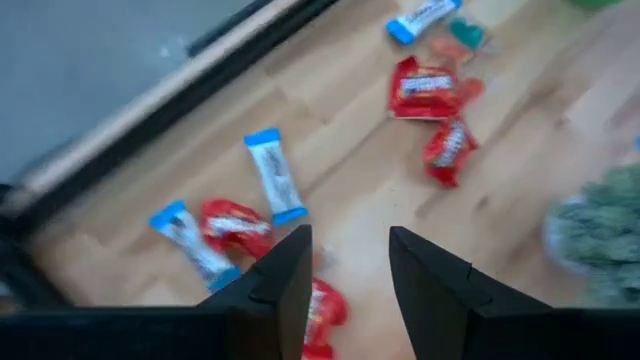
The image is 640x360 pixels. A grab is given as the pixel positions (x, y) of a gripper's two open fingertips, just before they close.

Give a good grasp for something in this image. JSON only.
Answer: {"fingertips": [[204, 192], [259, 263]]}

